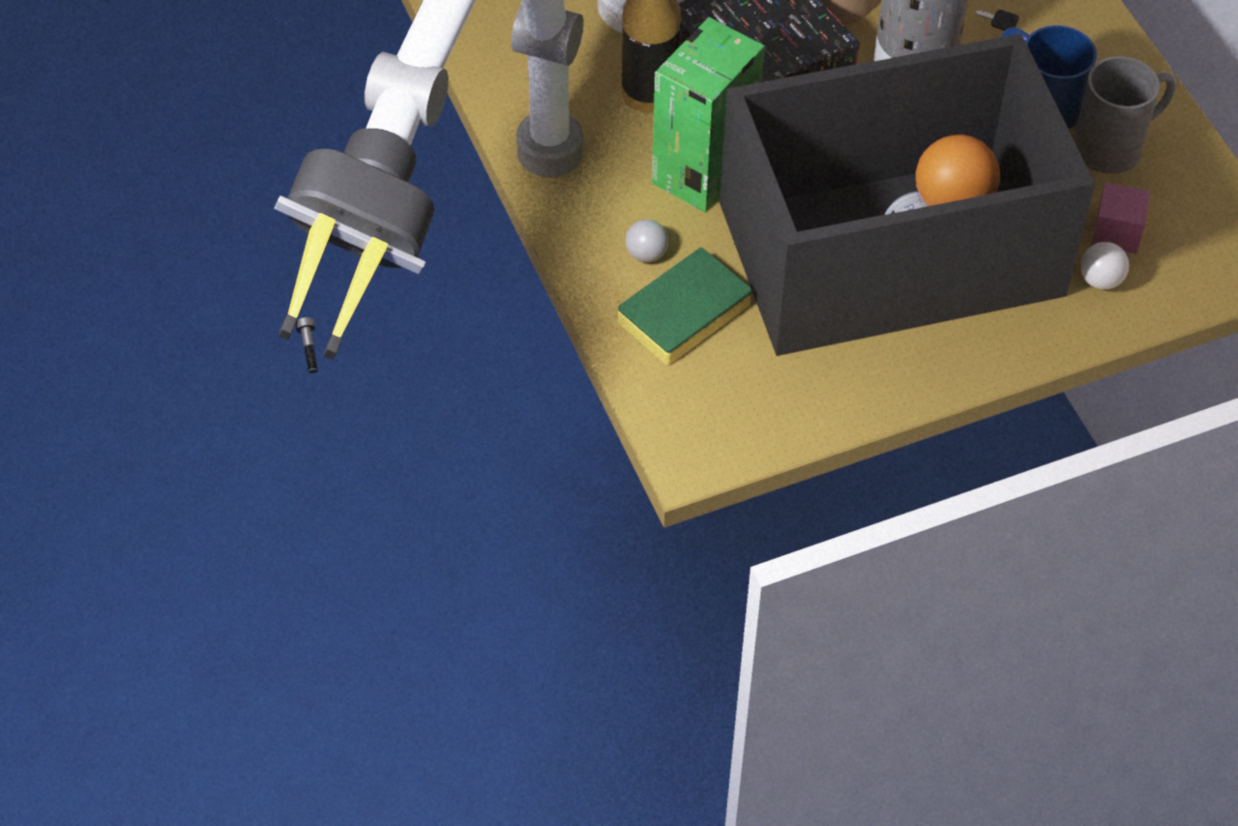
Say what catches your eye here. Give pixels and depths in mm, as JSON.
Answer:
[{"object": "key", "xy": [1001, 18], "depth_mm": 2657}, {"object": "mug", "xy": [1119, 112], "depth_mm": 2460}]

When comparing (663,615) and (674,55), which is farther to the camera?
(663,615)

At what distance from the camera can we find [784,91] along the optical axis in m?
2.37

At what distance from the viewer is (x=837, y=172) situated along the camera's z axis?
98.17 inches

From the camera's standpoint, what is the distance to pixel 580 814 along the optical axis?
3.13 m

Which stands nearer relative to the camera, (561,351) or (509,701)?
(509,701)

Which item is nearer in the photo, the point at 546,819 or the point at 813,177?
the point at 813,177

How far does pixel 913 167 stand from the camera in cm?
251.9

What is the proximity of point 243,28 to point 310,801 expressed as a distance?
1375 millimetres

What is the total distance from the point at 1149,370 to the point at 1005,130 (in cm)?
85.5

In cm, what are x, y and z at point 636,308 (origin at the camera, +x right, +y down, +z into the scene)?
(1.7, -10.2, 239.4)

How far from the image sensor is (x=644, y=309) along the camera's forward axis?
94.21 inches

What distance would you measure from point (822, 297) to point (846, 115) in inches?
8.14

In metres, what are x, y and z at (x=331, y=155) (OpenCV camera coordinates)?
(-0.236, -0.212, 2.022)

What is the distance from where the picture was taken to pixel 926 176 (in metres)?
2.38

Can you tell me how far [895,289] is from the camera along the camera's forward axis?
7.727ft

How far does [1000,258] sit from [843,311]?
0.519 ft

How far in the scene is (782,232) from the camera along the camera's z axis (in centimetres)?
226.4
